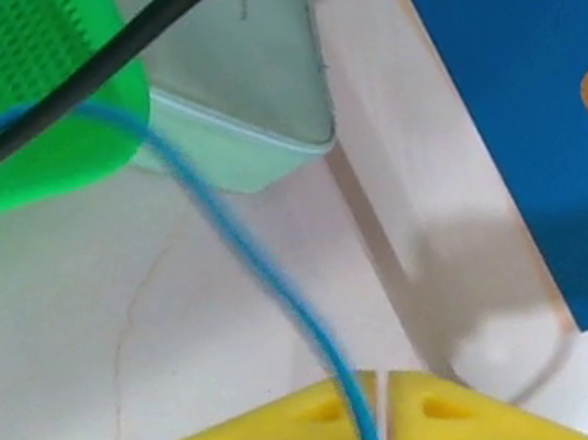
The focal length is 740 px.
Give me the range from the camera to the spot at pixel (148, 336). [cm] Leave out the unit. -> 49.8
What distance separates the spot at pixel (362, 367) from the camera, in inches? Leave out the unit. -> 25.3
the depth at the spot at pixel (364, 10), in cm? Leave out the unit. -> 72.8
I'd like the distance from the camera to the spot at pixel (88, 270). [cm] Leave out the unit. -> 48.3
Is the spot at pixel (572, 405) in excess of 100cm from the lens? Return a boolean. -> false
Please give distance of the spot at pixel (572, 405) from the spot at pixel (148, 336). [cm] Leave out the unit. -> 43.6
